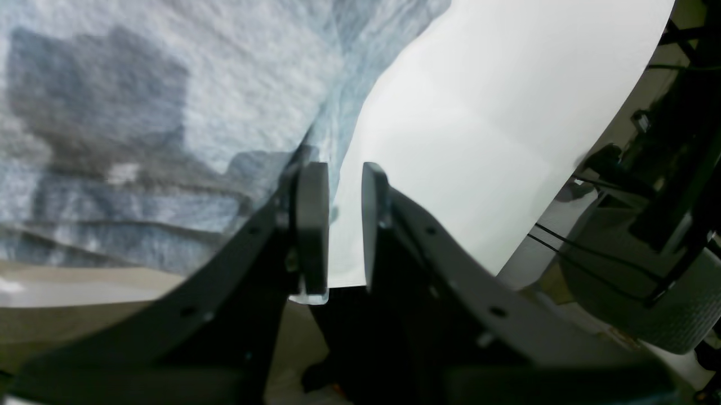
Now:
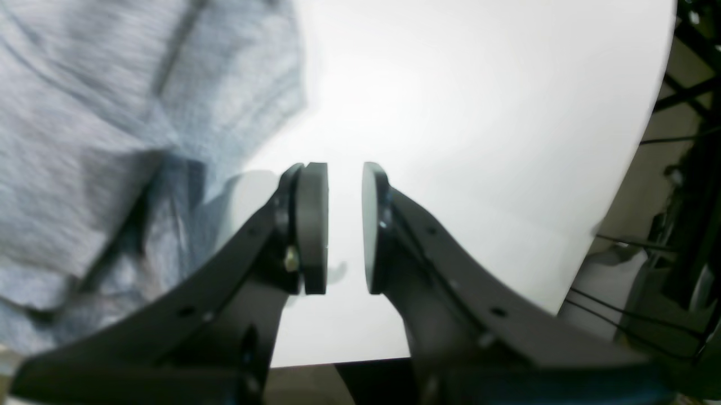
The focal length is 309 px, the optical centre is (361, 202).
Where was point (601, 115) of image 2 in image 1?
[631, 18]
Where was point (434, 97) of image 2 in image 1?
out of view
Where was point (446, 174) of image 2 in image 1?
[437, 64]
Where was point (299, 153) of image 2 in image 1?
out of view
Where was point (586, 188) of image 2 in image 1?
[585, 113]
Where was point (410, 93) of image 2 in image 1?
out of view
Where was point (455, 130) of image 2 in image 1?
out of view
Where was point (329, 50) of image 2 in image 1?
out of view
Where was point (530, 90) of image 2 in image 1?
out of view
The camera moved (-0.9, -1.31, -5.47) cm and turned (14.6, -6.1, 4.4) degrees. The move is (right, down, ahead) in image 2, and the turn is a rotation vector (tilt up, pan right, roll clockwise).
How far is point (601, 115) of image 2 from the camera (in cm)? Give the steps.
Match in image 1: (631, 18)
Lens distortion: small
With the camera's turn undone = (631, 18) rotated by (-14.6, 6.1, -4.4) degrees = (644, 81)
Disparity in x = 644 − 601 = 43 px
Pixels from centre = 644 − 361 = 283 px
Depth = (focal length × move right − pixels from centre × move ahead) / disparity = (309 × (-0.9) − 283 × (-5.47)) / 43 = (-278.1 − (-1548.01)) / 43 = 1269.91 / 43 = 29.5 cm
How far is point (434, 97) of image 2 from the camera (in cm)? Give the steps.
Match in image 1: out of view, so can't triangulate
Depth ≈ 20.4 cm
